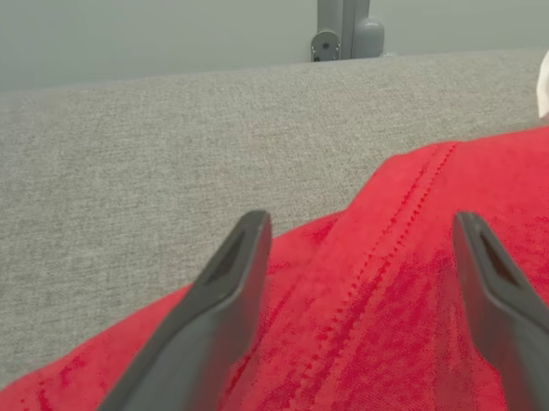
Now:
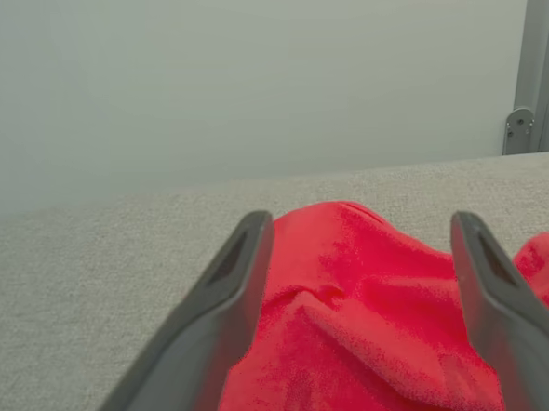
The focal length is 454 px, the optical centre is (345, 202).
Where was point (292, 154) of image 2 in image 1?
[64, 81]
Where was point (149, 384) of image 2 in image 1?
on the gripper
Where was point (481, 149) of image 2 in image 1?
[288, 76]
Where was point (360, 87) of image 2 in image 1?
out of view
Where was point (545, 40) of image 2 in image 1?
out of view
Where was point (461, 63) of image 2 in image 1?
out of view
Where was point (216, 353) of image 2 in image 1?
on the gripper
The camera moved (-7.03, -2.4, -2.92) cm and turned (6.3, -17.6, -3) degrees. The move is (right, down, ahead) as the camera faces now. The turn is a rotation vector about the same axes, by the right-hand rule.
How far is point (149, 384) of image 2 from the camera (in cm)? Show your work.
Same point in image 1: it moves with the camera, so can't triangulate
Depth ≈ 6.5 cm
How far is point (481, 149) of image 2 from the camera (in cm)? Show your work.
Same point in image 1: (288, 76)
Lens distortion: small
With the camera's turn undone = (288, 76) rotated by (-6.3, 17.6, 3) degrees = (434, 129)
Parallax in x = 434 - 481 = -47 px
Pixels from centre = 434 - 345 = 89 px
Depth = (focal length · move right - pixels from centre · move ahead) / parallax = (454 · (-7.03) - 89 · (-2.92)) / (-47) = (-3191.62 - (-259.88)) / (-47) = -2931.74 / (-47) = 62.4 cm
